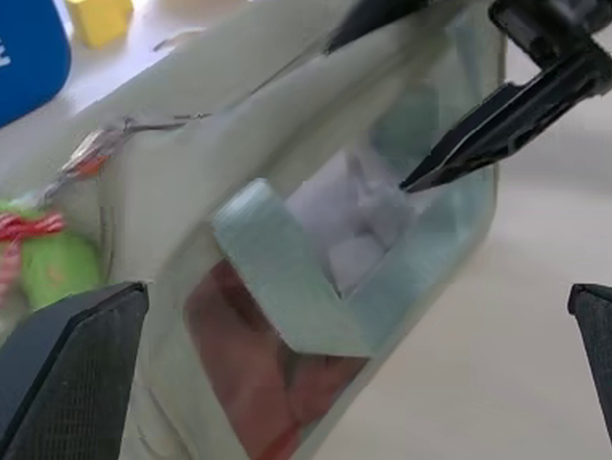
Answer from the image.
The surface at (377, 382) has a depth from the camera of 0.287 metres.
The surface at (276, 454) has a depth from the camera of 0.241 metres.
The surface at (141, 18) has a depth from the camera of 0.694 metres.
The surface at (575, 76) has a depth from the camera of 0.215 metres.
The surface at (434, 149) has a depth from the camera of 0.237 metres.
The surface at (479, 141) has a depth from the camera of 0.224 metres.
